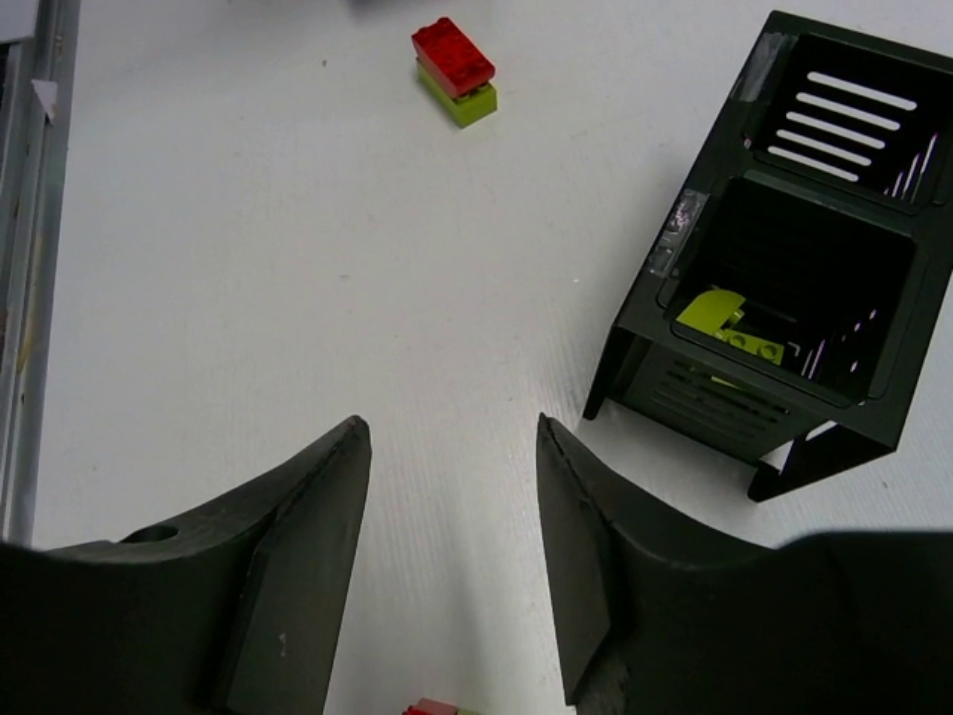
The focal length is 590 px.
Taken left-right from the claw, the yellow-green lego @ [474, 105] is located 2 millimeters right.
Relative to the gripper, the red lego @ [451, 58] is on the left.
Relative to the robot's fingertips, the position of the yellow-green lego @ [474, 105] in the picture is higher.
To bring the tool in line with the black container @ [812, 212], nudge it right.
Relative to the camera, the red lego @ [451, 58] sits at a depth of 401 millimeters.
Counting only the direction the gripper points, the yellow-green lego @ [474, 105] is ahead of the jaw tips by 327 millimeters.
